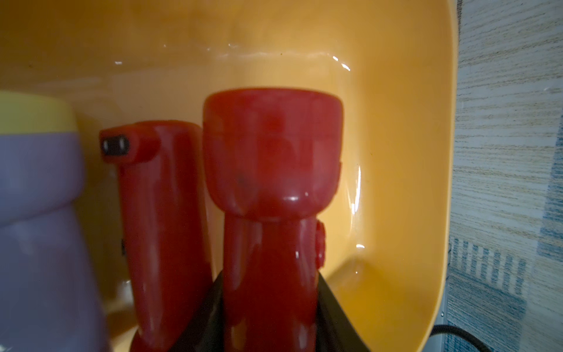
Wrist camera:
### What's the camera's distance to pixel (184,318)? Tell me briefly.
I'd say 7.7 cm.

### I want to know how far pixel (498,83) is from the camera. Tell me briefly.
I'd estimate 29.7 cm.

### What's the distance from my viewpoint to pixel (209,306)? Tell me briefly.
Depth: 7.0 cm.

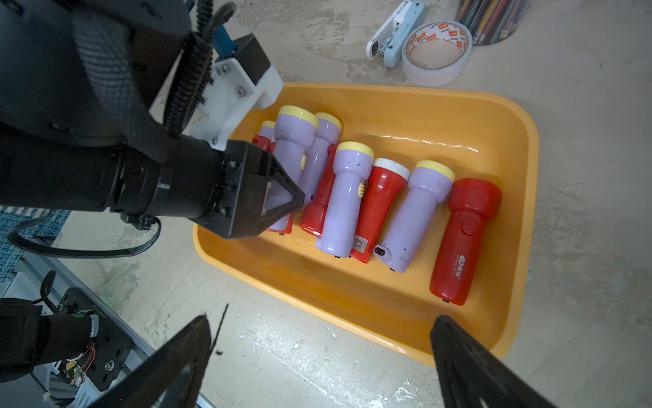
### What's the camera's distance to the red flashlight at pixel (465,239)? Tell me briefly.
I'd say 23.2 cm.

### I want to know how far pixel (257,174) is from the camera. Tell me briefly.
I'd estimate 18.1 cm.

### What's the distance from my viewpoint to the yellow-orange storage box at pixel (353,318)? Tell me briefly.
Depth: 22.7 cm.

